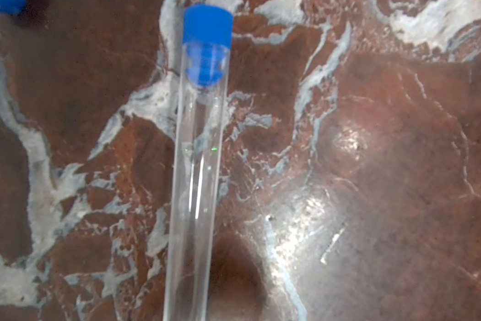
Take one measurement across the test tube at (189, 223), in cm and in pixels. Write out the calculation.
True size: about 1.5 cm
Edges: (170, 222), (213, 225)
Size in the image = sqrt((213 - 170)^2 + (225 - 222)^2) = 43 px
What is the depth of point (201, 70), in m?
0.096
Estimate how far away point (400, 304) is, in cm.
11.8
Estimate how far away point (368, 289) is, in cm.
11.7
